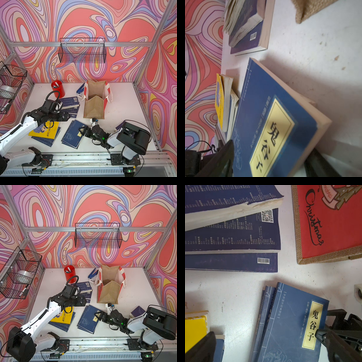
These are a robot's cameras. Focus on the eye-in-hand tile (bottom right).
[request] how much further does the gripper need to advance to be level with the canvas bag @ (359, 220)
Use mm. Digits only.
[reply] 116
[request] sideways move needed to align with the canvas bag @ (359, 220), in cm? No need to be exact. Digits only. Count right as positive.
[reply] 13
